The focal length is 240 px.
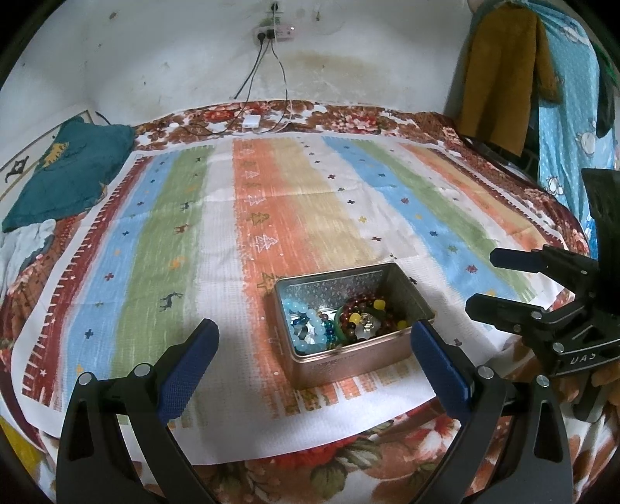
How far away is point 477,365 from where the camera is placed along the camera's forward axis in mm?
213

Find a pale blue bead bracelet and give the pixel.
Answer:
(306, 324)

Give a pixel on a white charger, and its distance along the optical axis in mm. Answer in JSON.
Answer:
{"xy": [250, 122], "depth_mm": 850}

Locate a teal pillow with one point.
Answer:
(65, 170)

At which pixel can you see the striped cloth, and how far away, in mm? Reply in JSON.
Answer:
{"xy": [271, 217], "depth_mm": 420}

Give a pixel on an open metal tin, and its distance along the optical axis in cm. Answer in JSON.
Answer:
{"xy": [350, 362], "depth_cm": 19.4}

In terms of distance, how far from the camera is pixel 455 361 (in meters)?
0.071

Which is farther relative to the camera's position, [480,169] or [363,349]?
[480,169]

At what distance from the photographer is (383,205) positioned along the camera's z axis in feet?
1.587

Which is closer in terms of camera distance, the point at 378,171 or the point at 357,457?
the point at 357,457

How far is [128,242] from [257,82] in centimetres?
95.5

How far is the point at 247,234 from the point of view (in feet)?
1.243

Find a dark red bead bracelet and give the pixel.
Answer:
(364, 304)

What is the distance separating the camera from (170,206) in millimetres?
424

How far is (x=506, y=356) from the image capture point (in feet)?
0.711

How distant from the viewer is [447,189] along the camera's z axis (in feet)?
2.018

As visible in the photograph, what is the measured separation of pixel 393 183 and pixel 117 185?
778 millimetres

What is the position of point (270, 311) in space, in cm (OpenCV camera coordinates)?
(-5.3, 6.7, 27.9)

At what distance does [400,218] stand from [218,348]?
39.8 centimetres

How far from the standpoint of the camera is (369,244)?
1.277 ft

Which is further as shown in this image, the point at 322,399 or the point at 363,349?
the point at 322,399

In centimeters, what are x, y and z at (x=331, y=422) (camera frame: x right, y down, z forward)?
(1.6, 15.9, 18.7)

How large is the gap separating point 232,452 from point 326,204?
1.422 feet
